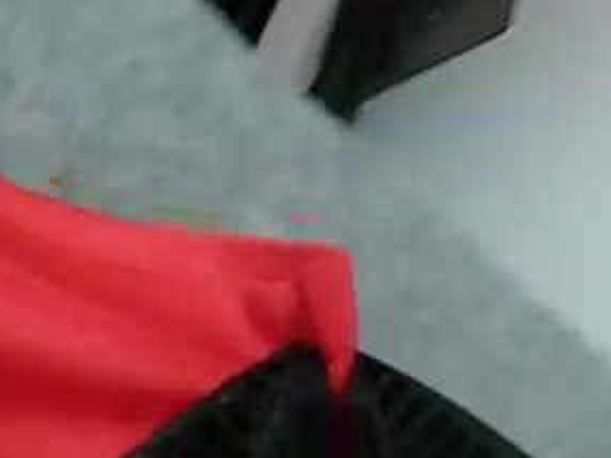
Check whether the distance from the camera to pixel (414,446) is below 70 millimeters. nope
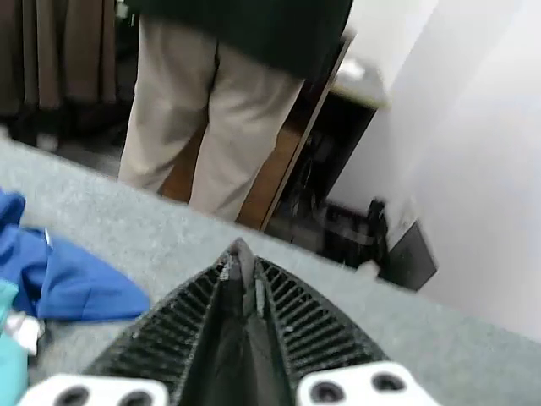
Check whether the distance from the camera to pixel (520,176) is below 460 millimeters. nope
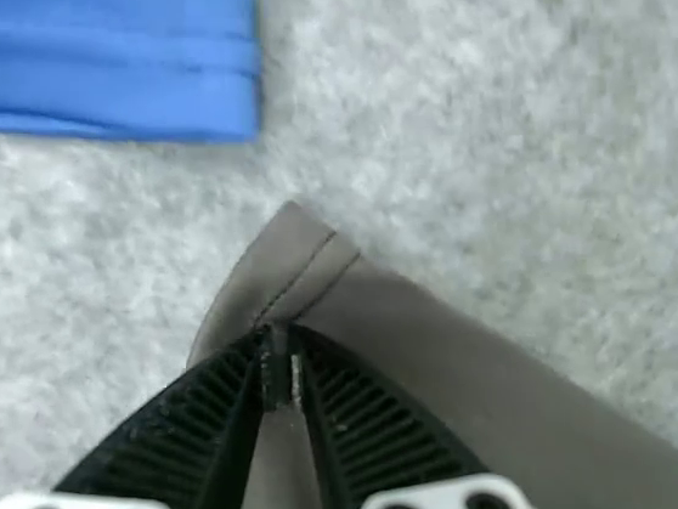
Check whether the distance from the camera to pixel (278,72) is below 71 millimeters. nope
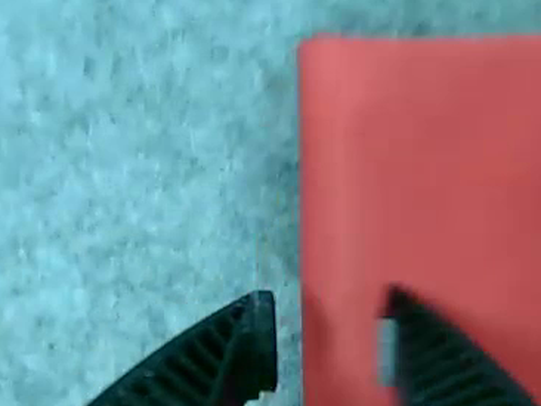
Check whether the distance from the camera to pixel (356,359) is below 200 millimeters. yep
